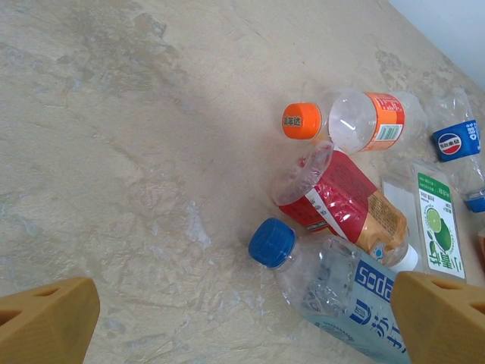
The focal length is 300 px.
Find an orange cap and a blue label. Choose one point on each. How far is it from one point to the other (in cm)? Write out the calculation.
Orange cap: pixel (301, 120), depth: about 23.6 cm
Blue label: pixel (455, 139), depth: about 36.2 cm
Gap across the image: about 21.7 cm
Depth gap = 36.2 - 23.6 = 12.6 cm
Straight-line distance = sqrt(gap across the image^2 + depth gap^2) = sqrt(21.7^2 + 12.6^2) = 25.1 cm
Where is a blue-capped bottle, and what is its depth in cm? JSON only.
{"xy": [327, 290], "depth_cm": 18.8}
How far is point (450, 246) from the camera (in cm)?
27.4
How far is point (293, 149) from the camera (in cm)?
28.0
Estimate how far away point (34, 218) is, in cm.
17.1
